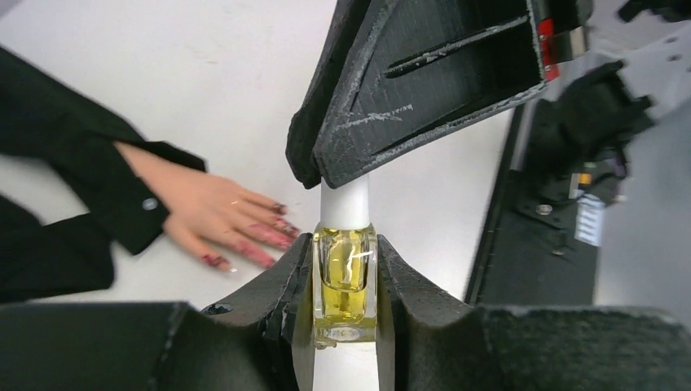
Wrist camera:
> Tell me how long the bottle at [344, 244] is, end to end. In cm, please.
5.0 centimeters.
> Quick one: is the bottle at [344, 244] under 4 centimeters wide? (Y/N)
Y.
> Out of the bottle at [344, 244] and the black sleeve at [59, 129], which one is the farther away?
The black sleeve.
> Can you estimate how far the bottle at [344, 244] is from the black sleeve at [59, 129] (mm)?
391 millimeters.
